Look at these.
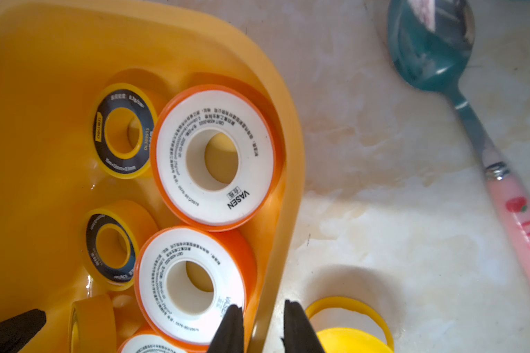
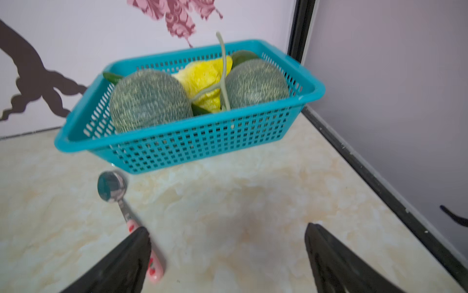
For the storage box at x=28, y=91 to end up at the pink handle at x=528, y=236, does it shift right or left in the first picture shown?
right
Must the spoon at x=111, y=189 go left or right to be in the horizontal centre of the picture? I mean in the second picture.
right
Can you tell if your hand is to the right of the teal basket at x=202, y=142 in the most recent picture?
yes
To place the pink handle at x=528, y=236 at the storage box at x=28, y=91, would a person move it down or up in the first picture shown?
up
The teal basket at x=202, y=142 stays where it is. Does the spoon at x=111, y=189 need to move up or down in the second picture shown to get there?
up
